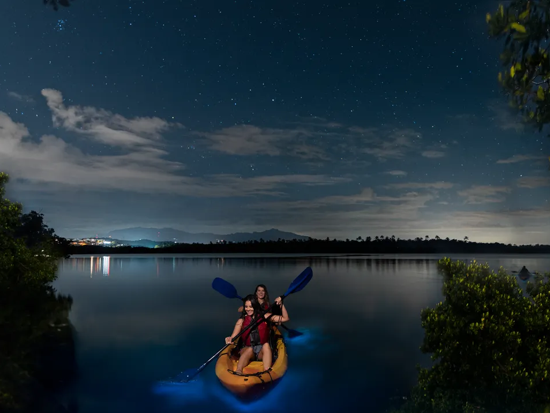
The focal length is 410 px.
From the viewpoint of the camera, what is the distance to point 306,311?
28.5m

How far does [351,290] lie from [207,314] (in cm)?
1804

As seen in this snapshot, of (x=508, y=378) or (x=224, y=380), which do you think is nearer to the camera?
(x=508, y=378)

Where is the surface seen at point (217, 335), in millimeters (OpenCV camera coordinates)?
(-2934, 6577, 20963)

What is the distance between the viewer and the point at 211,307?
103 feet

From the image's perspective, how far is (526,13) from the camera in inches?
154

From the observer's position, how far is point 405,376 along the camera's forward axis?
13.6 m

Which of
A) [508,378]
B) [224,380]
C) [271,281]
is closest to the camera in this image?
[508,378]

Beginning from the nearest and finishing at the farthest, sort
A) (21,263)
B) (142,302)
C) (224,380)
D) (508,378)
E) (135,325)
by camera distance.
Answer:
(508,378), (224,380), (21,263), (135,325), (142,302)

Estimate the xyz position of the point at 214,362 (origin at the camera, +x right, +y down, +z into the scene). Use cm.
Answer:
(-206, 537, 1415)

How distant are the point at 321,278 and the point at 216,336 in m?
35.3

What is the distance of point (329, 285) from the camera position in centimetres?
4591

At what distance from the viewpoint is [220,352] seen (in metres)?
10.8

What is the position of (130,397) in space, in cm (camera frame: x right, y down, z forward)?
(-390, 518, 1121)

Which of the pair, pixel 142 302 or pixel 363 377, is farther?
pixel 142 302

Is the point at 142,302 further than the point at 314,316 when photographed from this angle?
Yes

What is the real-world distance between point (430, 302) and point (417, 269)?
44.8 meters

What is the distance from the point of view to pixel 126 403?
35.1ft

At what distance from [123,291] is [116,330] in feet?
72.7

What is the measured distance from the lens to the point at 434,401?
634cm

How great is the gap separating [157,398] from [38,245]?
13.8 metres

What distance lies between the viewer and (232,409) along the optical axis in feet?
32.5

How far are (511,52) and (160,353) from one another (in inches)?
648
